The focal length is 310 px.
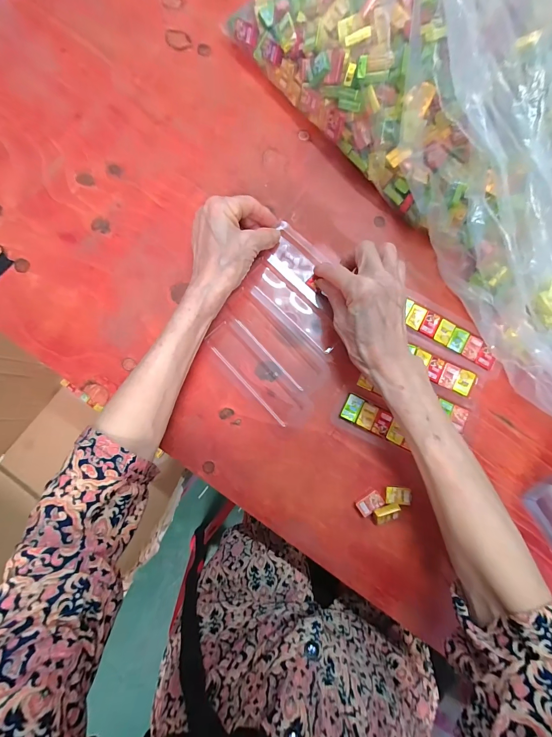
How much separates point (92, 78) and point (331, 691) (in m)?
0.712

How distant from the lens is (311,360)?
32.5cm

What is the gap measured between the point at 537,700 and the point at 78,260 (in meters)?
0.510

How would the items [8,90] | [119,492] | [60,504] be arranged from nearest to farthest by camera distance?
[60,504], [119,492], [8,90]

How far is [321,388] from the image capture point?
324 mm

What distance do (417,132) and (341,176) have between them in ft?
0.269

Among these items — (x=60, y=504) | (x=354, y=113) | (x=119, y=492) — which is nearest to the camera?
(x=60, y=504)

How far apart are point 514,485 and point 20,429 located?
2.850 ft

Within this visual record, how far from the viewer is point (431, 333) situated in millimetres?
330

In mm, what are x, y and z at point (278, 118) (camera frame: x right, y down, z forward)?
(3, -292, 360)

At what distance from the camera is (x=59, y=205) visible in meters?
0.344

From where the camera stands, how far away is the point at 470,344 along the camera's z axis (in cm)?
33.0

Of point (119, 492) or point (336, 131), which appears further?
point (336, 131)

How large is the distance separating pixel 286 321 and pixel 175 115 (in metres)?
0.276

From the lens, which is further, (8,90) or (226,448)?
(8,90)

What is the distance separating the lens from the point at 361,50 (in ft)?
1.011

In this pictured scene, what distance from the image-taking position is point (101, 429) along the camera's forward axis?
241 millimetres

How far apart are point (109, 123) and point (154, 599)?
1.192 m

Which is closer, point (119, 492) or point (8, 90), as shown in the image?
point (119, 492)

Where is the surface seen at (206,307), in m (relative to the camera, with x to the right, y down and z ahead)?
(-0.061, -0.053, 0.272)

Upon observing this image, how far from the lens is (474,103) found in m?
0.260

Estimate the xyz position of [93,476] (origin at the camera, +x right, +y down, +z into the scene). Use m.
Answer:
(-0.136, 0.080, 0.229)

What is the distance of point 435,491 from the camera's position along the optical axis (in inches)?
10.29
